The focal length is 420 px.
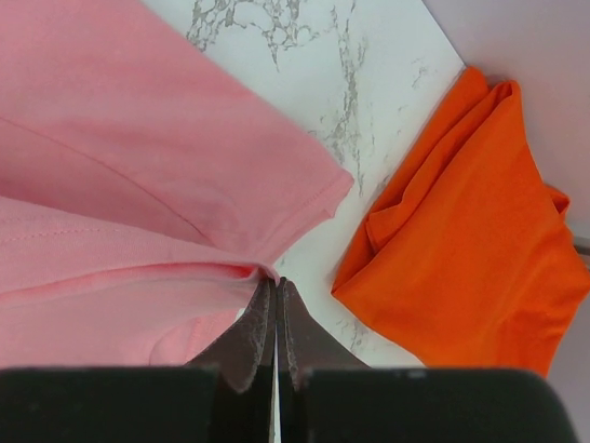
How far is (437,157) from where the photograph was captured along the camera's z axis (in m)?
0.29

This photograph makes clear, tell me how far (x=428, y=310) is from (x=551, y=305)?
150mm

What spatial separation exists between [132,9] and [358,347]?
0.847 feet

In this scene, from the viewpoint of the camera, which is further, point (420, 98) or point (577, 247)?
point (577, 247)

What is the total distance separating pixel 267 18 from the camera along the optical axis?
0.783ft

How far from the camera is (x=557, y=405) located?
0.106ft

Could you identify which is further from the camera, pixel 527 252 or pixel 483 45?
pixel 527 252

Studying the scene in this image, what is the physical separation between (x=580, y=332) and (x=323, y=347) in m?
0.44

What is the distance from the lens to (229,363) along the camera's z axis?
0.08 metres

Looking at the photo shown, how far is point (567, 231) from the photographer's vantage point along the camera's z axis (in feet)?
1.30

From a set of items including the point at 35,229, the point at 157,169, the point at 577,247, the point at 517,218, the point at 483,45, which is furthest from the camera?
the point at 577,247

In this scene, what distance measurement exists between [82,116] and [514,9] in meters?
0.25

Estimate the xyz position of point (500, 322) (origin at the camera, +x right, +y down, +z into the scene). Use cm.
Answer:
(17.4, 8.6, 35.8)

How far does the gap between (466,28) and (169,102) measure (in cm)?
21.1

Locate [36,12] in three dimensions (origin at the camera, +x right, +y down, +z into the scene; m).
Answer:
(-0.114, -0.092, 0.183)

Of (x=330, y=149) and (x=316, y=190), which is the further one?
(x=330, y=149)

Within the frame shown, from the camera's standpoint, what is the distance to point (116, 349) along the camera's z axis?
22.0 centimetres

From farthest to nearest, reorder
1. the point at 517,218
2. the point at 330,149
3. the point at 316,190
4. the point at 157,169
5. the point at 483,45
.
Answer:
the point at 517,218 > the point at 483,45 > the point at 330,149 > the point at 316,190 > the point at 157,169

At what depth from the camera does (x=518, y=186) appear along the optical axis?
0.34 metres

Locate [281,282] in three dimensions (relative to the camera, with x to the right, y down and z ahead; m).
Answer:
(-0.005, 0.020, 0.141)

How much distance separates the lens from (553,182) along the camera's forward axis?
0.39 meters

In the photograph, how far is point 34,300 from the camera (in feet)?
0.64

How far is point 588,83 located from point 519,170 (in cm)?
7.9
